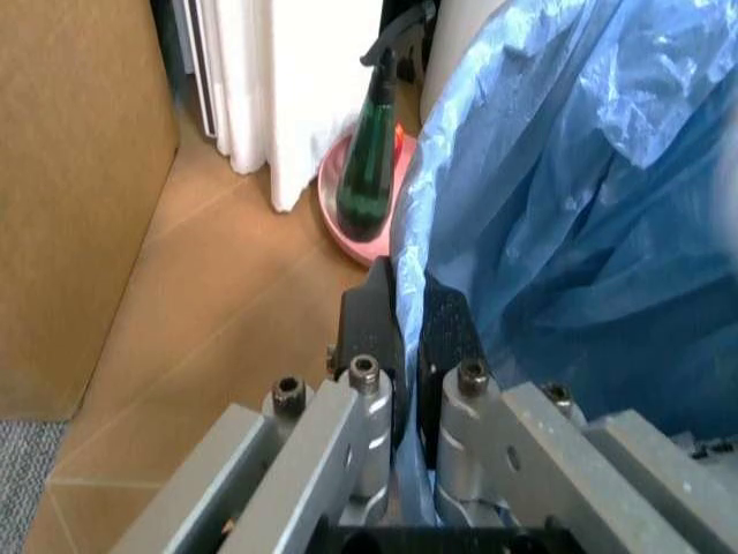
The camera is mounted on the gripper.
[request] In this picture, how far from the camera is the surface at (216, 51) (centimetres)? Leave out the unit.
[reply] 46.0
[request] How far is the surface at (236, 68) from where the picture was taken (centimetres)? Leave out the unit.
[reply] 46.1
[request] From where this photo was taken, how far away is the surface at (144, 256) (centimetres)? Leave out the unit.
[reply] 48.0
